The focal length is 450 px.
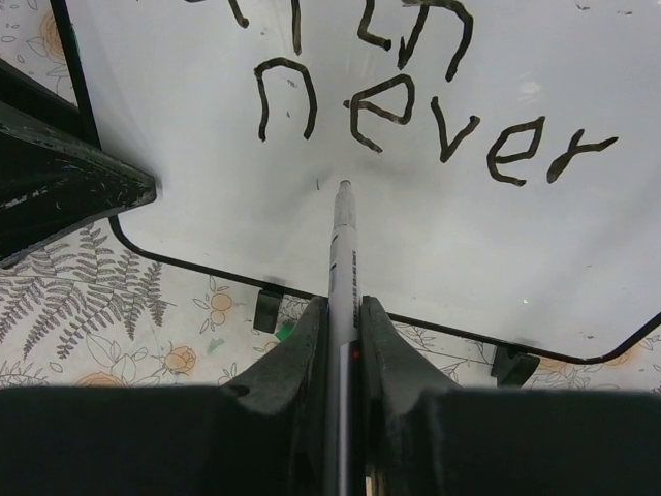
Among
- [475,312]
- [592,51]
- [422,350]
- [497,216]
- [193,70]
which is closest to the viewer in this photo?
[592,51]

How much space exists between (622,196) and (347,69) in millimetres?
125

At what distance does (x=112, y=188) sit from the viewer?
0.201 m

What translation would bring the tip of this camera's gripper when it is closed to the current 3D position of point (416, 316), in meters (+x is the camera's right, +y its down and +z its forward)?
(0.046, 0.020, 0.111)

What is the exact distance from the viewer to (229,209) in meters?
0.224

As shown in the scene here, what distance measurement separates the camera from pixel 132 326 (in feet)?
0.933

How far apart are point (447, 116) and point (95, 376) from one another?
259 mm

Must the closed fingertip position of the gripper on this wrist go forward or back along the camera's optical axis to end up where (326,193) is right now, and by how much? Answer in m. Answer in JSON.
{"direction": "forward", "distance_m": 0.057}

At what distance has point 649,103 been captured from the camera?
0.153 metres

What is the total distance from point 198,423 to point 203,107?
0.570 ft

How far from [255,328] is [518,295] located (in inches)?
5.86

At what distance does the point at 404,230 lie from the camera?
0.703ft

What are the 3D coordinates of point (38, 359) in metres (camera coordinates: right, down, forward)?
(-0.183, 0.070, 0.283)

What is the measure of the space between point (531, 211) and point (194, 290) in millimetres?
202

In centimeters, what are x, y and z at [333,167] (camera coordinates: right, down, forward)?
(0.1, -3.5, 19.6)

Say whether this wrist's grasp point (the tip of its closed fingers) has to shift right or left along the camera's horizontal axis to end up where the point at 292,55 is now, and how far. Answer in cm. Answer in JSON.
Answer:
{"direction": "left", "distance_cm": 1.9}

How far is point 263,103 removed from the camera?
0.593ft

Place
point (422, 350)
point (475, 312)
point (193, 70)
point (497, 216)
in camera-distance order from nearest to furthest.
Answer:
point (193, 70)
point (497, 216)
point (475, 312)
point (422, 350)

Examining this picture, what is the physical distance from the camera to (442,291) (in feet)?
0.790

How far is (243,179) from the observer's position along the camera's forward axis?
20.9 centimetres

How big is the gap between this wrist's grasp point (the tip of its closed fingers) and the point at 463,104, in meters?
0.088

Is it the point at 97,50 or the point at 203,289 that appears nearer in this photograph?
the point at 97,50

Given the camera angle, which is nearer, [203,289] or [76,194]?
[76,194]

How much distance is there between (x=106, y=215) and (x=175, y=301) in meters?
0.092

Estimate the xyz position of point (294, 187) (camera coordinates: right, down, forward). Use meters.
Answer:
(-0.016, -0.028, 0.207)

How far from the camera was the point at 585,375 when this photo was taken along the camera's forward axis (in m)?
0.282

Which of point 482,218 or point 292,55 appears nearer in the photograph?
point 292,55
